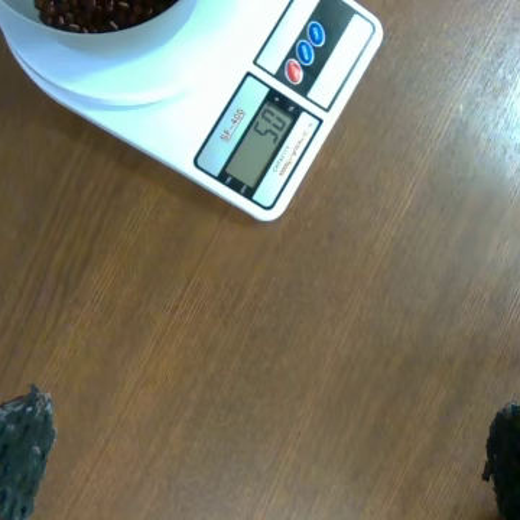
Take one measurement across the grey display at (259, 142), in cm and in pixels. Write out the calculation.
True span ≈ 5.1 cm
Edges: (239, 179), (279, 109)
Apparent span = √((279 − 239)² + (179 − 109)²) = 81 px
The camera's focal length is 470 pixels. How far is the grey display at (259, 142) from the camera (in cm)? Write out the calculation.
Distance = focal length × true span ÷ apparent span = 470 × 5.1 ÷ 81 = 29.6 cm
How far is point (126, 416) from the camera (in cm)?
28.8
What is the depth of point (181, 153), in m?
0.28
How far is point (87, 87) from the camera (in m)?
0.26
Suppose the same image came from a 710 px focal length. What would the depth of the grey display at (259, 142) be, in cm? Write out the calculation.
Distance = focal length × true span ÷ apparent span = 710 × 5.1 ÷ 81 = 44.7 cm
